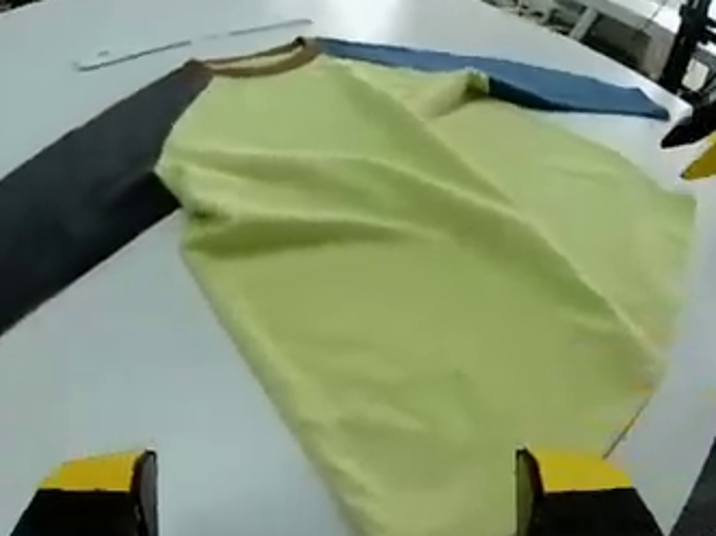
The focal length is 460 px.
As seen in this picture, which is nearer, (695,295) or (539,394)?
(539,394)

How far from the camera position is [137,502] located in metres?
0.080

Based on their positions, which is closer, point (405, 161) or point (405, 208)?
point (405, 208)

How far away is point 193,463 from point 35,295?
12.0 cm

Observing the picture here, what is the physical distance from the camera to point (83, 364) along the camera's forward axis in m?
0.164

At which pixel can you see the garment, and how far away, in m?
(420, 219), 0.251 m

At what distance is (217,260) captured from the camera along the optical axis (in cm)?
21.2

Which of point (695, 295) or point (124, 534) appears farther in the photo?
point (695, 295)

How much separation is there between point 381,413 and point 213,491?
6.8 centimetres

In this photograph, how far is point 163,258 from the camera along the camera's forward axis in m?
0.212

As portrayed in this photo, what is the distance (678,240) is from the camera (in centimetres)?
27.3

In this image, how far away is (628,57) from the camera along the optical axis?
210.4 cm

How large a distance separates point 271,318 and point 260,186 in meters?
0.094

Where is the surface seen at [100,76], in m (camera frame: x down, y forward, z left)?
(-0.189, 0.371, 0.251)

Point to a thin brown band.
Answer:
(256, 61)

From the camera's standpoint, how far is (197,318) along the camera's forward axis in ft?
0.621

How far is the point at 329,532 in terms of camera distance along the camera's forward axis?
0.438 ft

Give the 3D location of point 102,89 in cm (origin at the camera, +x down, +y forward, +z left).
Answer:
(-16.3, 34.9, 23.1)

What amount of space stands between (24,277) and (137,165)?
0.349 feet
